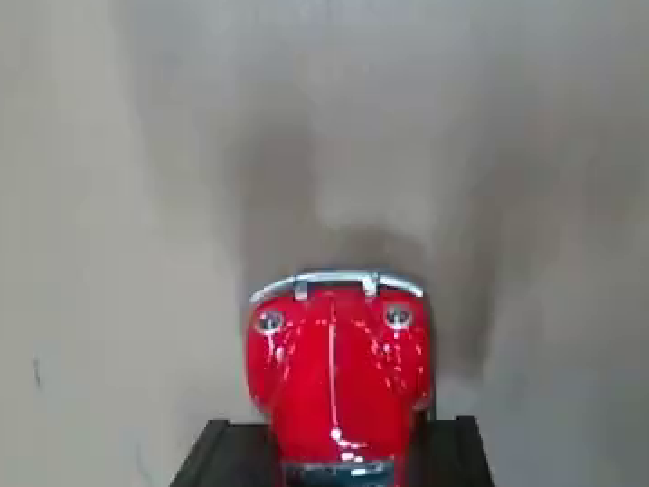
- Let me know the depth of the spot at x=310, y=2. (in millimeters) Roughly is fine.
- 165 mm
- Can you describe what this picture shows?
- A shiny red toy car with a silver bumper is held between black gripper fingers over a plain pale grey surface with soft shadows.
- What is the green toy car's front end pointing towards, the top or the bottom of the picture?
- The toy car is red, not green, and its front end points towards the top.
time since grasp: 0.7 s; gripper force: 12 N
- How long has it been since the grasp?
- 0.7 s
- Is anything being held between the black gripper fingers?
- Yes, something is.
